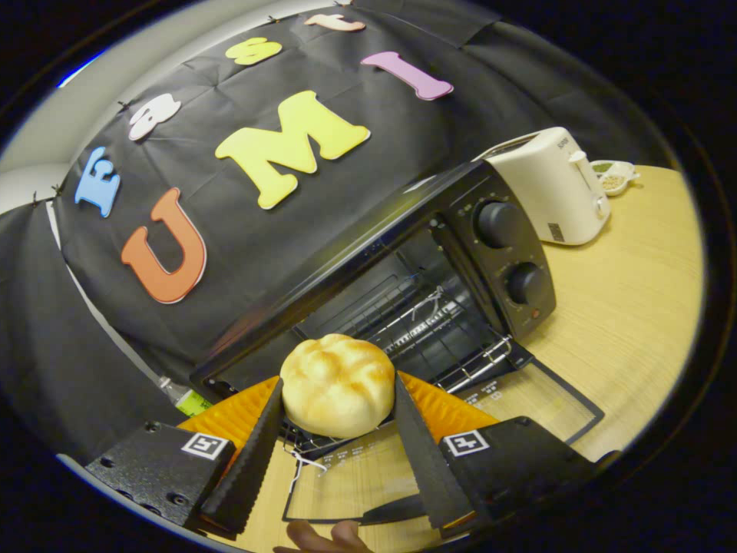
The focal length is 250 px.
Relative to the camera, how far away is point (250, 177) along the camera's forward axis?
54.4 centimetres

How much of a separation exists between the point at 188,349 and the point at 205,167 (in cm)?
60.6

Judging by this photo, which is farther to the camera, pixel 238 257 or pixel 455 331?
pixel 238 257

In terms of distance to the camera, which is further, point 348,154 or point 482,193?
point 348,154

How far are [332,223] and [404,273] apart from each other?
0.247 metres

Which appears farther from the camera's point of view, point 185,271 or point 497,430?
point 185,271

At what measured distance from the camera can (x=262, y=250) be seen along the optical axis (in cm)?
55.3

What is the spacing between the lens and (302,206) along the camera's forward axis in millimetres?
552

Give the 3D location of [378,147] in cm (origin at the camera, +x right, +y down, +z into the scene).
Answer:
(3.5, -36.1, 54.2)

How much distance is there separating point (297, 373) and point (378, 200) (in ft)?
1.651

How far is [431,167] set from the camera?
548 millimetres

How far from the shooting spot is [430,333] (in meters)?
0.283

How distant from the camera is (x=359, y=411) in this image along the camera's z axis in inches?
4.16

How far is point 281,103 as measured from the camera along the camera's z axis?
20.94 inches

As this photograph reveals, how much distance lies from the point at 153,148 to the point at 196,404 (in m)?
0.888

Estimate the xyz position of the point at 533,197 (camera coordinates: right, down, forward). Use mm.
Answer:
(216, -117, 259)

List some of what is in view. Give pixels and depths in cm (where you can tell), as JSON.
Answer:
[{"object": "bread roll", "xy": [337, 384], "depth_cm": 11.5}, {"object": "wooden table", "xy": [624, 307]}]

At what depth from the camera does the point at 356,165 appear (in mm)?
546
